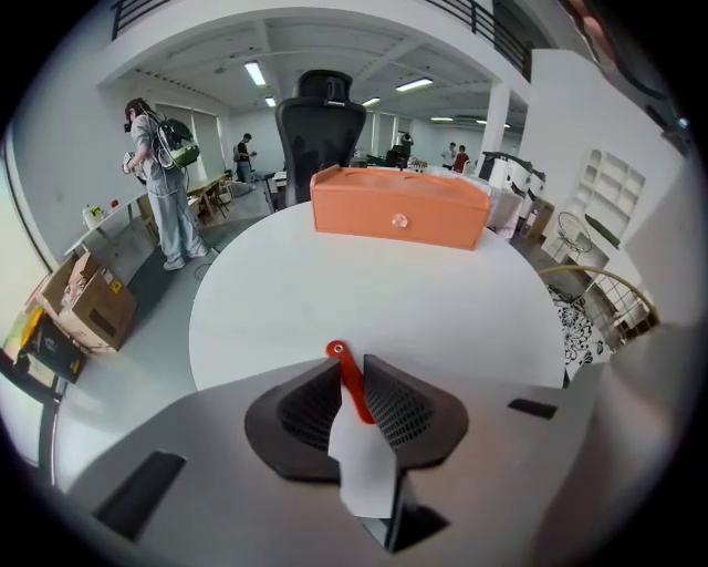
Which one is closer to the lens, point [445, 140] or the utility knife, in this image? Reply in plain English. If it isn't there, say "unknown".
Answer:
Pretty sure it's the utility knife.
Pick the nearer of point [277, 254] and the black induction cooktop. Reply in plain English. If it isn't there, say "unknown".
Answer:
unknown
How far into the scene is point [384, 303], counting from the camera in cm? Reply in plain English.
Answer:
15.3 centimeters.
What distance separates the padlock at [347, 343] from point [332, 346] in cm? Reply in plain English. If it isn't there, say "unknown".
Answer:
unknown
